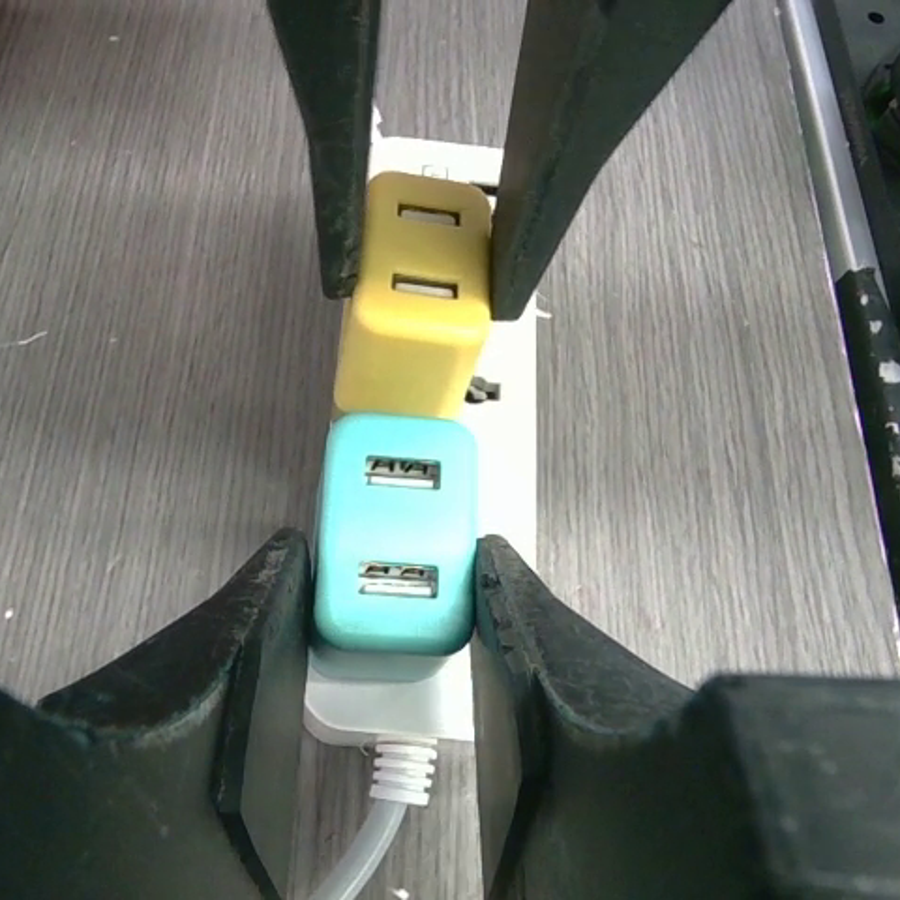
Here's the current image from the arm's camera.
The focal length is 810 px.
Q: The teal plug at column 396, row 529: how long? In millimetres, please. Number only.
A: 38
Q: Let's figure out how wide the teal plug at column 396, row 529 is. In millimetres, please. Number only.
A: 25
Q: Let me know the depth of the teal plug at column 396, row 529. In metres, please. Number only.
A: 0.128
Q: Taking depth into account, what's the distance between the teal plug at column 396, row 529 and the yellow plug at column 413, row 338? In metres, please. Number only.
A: 0.038
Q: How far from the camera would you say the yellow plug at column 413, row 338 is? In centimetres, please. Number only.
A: 14.7
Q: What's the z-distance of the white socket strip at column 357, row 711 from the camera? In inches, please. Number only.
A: 5.8
